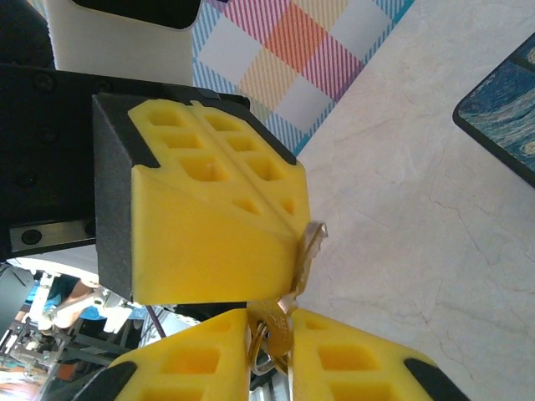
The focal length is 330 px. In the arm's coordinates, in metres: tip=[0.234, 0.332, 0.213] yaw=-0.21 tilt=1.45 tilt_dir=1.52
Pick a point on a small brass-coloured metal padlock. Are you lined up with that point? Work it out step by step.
Small brass-coloured metal padlock: pixel (276, 327)
Where the gripper would land if lowered straight down: (268, 325)
Offset right in the image ≈ 0.009 m
Offset up in the image ≈ -0.007 m
Image right, in the arm's axes = (cos(yaw), sin(yaw)) = (cos(-0.21), sin(-0.21)) = (0.978, -0.208)
Image up, in the arm's axes = (-sin(yaw), cos(yaw)) = (0.208, 0.978)
Move = offset right × image right + offset up × image up = 0.009 × (0.978, -0.208) + (-0.007) × (0.208, 0.978) = (0.007, -0.009) m
Target = tip + move = (0.234, 0.332) + (0.007, -0.009) = (0.241, 0.323) m
Length of the move = √(0.007² + (-0.009)²) = 0.011 m
Lined up (within 0.02 m)? 0.011 < 0.02, so yes
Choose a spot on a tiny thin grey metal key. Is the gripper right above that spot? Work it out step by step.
Tiny thin grey metal key: pixel (311, 242)
Where the gripper would land if lowered straight down: (268, 325)
Offset right in the image ≈ 0.033 m
Offset up in the image ≈ -0.003 m
Image right, in the arm's axes = (cos(yaw), sin(yaw)) = (cos(-0.21), sin(-0.21)) = (0.978, -0.208)
Image up, in the arm's axes = (-sin(yaw), cos(yaw)) = (0.208, 0.978)
Move = offset right × image right + offset up × image up = 0.033 × (0.978, -0.208) + (-0.003) × (0.208, 0.978) = (0.032, -0.010) m
Target = tip + move = (0.234, 0.332) + (0.032, -0.010) = (0.266, 0.322) m
Length of the move = √(0.032² + (-0.010)²) = 0.034 m
Lined up (within 0.02 m)? 0.034 ≥ 0.02, so no
